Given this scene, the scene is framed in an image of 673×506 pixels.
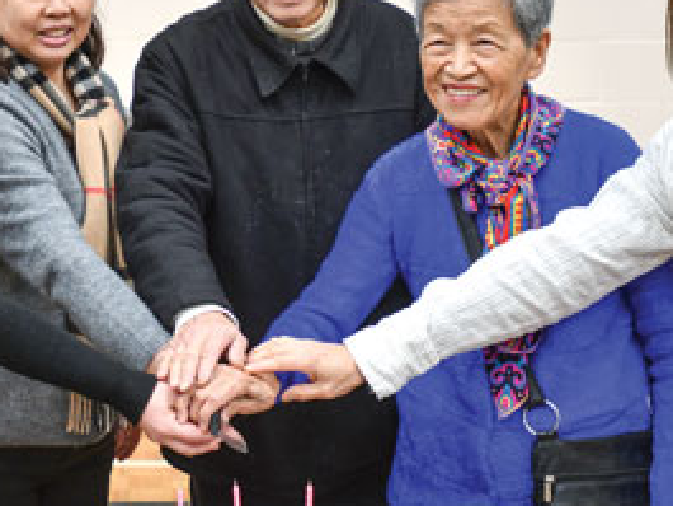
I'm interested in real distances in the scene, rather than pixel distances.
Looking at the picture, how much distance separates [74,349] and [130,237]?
0.26 meters

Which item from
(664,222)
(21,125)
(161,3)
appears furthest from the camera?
(161,3)

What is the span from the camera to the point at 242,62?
2166mm

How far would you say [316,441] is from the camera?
2.13m

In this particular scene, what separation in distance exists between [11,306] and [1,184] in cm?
30

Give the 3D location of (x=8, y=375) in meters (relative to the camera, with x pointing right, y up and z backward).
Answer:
(-0.47, -0.18, -2.13)

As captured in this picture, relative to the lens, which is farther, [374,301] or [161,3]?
[161,3]

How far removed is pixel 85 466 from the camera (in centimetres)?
226

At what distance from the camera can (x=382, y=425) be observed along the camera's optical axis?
7.03 ft

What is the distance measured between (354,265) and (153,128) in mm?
416

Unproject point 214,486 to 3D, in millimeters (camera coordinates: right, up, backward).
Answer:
(-183, -350, -2217)

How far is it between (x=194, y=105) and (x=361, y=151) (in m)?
0.25

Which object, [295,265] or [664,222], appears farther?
[295,265]

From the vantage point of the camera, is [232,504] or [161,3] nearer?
[232,504]

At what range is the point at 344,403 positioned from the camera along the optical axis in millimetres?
2126

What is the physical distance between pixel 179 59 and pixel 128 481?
2989mm

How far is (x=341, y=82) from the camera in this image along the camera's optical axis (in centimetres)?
213

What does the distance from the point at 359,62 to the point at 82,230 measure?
1.55ft

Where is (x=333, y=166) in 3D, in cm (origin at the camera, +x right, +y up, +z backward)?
(0, 12, -213)

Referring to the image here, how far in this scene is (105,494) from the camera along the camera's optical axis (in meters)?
2.36

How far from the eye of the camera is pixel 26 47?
2222 mm

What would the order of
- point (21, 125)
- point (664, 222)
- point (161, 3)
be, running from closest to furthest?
point (664, 222) < point (21, 125) < point (161, 3)

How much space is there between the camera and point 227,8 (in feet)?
7.22
